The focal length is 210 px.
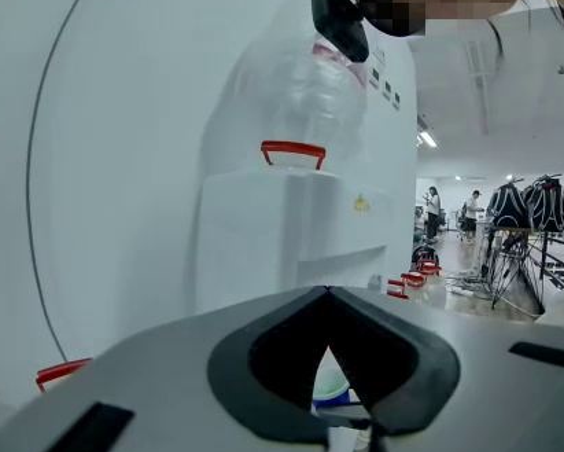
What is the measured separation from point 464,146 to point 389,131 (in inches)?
207.13

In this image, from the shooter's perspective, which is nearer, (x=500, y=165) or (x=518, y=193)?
(x=518, y=193)

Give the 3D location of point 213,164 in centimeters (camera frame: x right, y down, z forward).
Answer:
(-14.8, -12.5, 42.8)

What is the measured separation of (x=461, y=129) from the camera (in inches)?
141.49

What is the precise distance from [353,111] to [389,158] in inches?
28.12

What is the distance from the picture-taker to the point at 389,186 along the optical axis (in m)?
0.94

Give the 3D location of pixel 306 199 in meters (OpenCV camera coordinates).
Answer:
(0.027, -0.029, 0.230)

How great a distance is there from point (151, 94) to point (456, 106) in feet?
16.96

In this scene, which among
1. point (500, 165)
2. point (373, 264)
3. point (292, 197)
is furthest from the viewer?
point (500, 165)

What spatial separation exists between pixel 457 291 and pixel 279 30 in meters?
3.42

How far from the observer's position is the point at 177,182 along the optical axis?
40.3 cm

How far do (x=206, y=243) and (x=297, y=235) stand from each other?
0.24 metres

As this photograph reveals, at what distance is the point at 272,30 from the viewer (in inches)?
11.92

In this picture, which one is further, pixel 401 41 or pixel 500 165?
pixel 500 165

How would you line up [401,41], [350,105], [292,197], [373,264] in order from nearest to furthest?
[292,197] → [350,105] → [373,264] → [401,41]

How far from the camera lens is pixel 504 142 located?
9.758 ft

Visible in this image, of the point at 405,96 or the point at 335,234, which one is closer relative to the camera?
the point at 335,234

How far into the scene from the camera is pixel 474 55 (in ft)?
5.20

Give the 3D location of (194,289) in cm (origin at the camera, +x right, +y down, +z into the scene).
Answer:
(-19.4, 14.0, 46.2)

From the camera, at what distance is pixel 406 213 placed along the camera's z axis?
1.16 meters

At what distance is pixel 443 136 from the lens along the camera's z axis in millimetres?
3878

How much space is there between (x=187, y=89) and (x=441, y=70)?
409.7 cm

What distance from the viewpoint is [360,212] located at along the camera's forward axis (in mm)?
294
